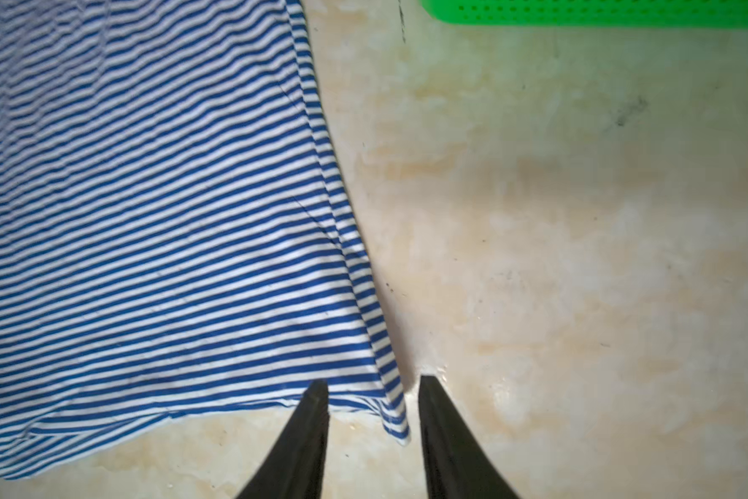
For someone behind the camera facing the same way, is the green basket at pixel (557, 9) on their left-hand side?
A. yes
B. no
B
Suppose the picture is shown in a mirror. Does the striped cloth at pixel (166, 260) then appear on the left?
A. no
B. yes
A
